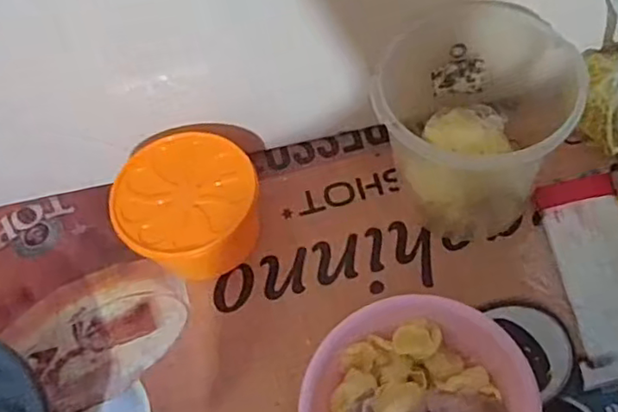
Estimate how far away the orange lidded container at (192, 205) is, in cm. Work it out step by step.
Opposite edges: (186, 130), (186, 282)
Actual span ≈ 21.8 cm
Span in the image = 282 - 130 = 152 px
Focal length ≈ 610 px
Depth = focal length · actual span / span in the image = 610 · 21.8 / 152 = 87.5 cm
